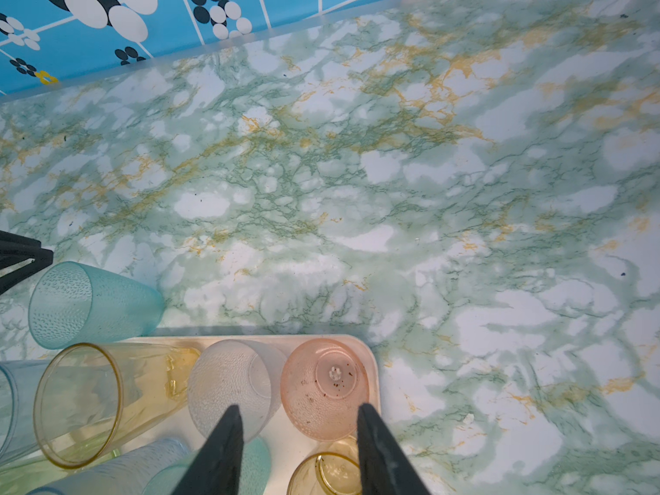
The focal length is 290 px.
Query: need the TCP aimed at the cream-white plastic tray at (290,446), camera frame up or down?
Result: down
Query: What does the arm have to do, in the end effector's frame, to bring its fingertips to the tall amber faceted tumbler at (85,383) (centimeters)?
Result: left 18.7; down 12.5; forward 12.3
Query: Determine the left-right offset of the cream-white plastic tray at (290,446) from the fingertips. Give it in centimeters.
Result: left 0.6
